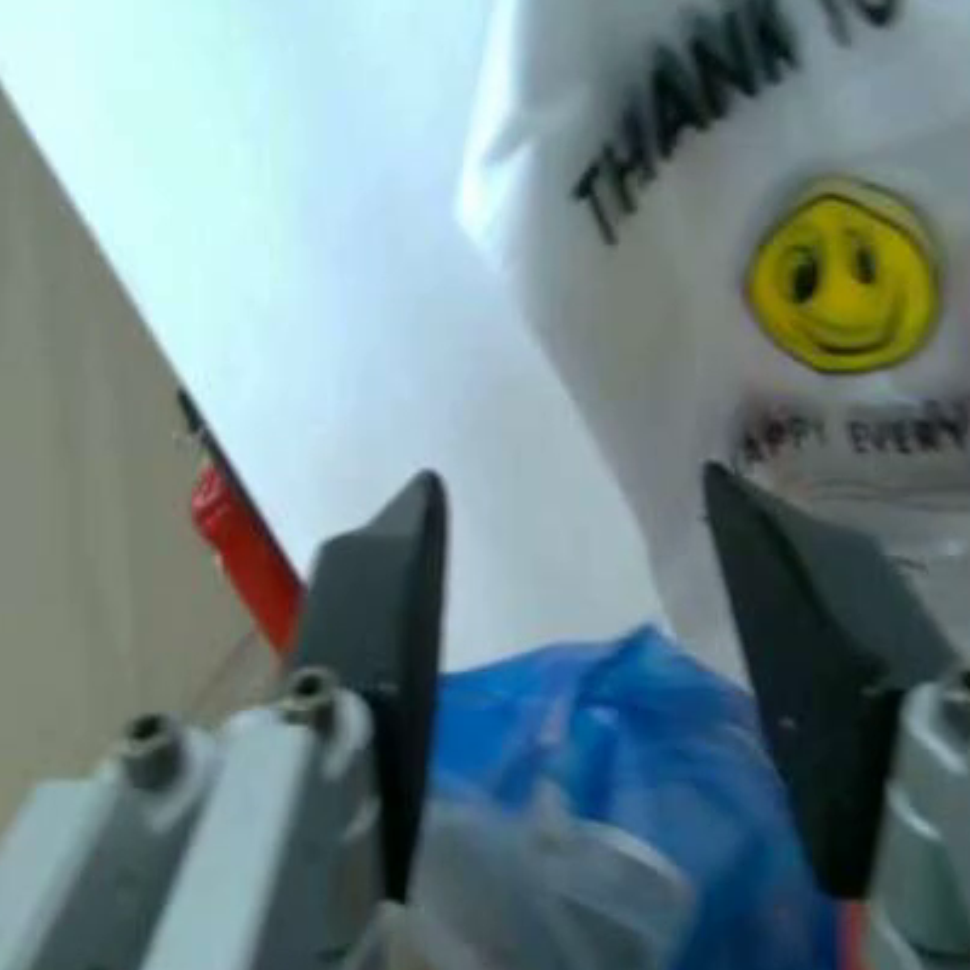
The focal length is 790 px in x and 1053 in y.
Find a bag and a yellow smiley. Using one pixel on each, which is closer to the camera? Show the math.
Bag: at (886, 224), depth ≈ 29.0 cm
Yellow smiley: at (845, 275), depth ≈ 32.7 cm
Depths: 29.0 < 32.7
Answer: bag
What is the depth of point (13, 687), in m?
1.924
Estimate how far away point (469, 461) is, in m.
0.631
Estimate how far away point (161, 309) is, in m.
0.884
